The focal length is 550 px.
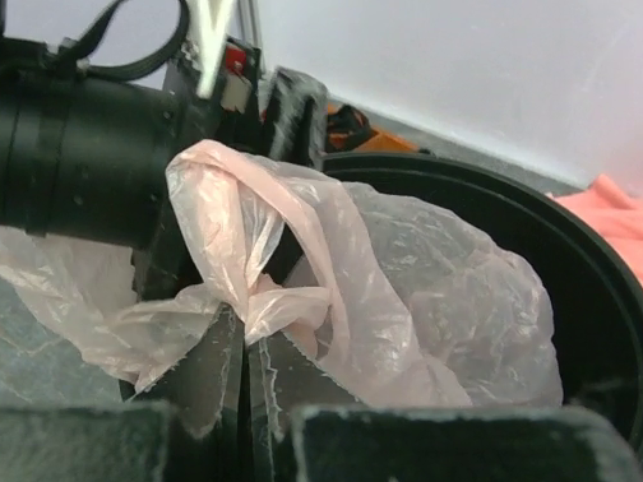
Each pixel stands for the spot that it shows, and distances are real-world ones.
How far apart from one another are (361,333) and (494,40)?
678 millimetres

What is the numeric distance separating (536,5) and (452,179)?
1.460 feet

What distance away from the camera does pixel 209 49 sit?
0.505 feet

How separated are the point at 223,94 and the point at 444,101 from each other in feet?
2.339

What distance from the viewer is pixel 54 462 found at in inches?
1.15

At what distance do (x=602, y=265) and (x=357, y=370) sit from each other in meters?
0.187

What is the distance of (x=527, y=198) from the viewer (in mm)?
310

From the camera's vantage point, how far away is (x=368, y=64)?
0.872 meters

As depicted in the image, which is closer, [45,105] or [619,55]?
[45,105]

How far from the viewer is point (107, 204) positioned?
0.158m

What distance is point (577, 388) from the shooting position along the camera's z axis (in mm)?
283

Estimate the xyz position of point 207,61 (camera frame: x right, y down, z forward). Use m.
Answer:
(-0.033, -0.051, 0.154)

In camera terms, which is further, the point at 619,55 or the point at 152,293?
the point at 619,55

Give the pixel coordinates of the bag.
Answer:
[430, 295]

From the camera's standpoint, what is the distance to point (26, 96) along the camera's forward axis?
5.84 inches

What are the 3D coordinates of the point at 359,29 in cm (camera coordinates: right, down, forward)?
(5.4, -31.9, 84.5)

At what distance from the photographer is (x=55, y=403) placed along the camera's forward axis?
525mm

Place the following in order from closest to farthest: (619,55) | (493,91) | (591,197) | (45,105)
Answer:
(45,105)
(619,55)
(591,197)
(493,91)
